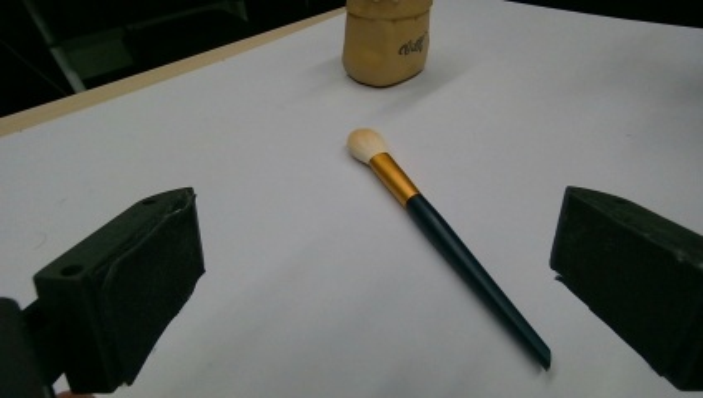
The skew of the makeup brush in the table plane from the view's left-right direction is 63 degrees.
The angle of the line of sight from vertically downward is 48 degrees.
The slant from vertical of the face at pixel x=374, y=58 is 8 degrees.
